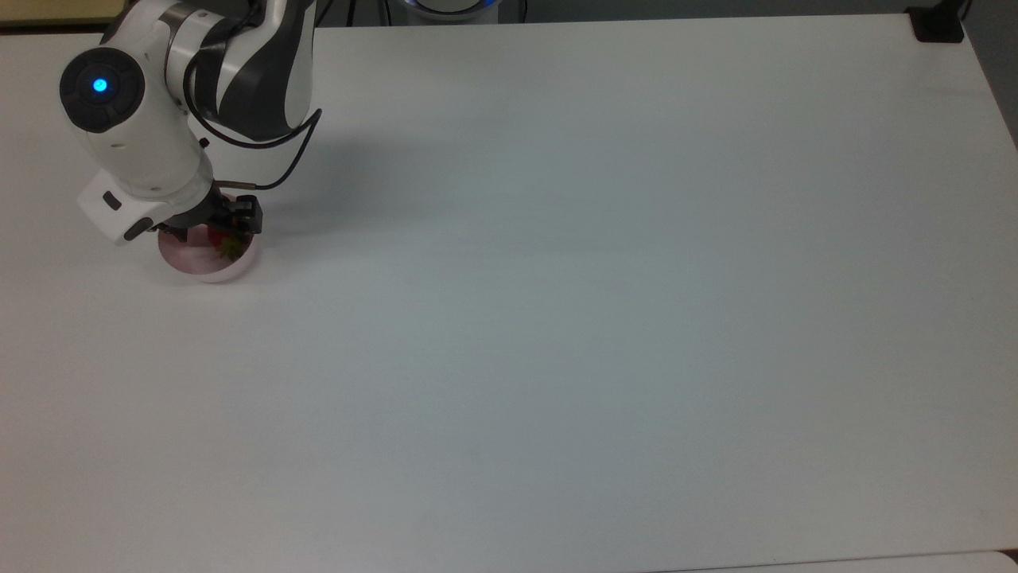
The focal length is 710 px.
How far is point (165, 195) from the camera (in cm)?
69.0
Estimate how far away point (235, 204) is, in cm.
82.1
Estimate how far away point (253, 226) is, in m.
0.852
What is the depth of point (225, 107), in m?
0.647
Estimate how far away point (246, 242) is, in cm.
90.7
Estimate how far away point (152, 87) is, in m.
0.589
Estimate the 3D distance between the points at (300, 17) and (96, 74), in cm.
17.7
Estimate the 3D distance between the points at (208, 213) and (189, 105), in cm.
15.3
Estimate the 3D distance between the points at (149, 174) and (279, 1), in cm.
19.6
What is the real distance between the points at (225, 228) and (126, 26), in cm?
27.2
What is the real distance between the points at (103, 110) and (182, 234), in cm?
33.7
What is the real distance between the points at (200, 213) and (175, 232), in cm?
12.7
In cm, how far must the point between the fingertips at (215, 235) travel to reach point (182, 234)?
3.9
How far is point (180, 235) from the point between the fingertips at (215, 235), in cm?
4.2
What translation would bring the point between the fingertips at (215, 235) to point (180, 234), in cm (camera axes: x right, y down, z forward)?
-3.2, 0.1, -3.0
